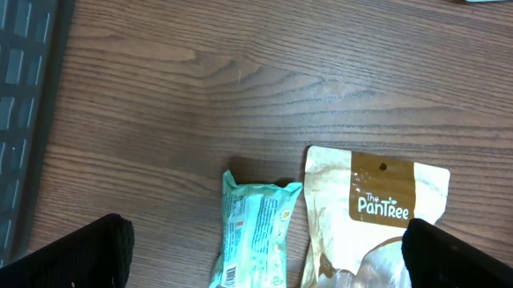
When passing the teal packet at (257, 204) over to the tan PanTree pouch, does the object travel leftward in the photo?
No
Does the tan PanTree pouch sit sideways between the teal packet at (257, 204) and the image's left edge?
No
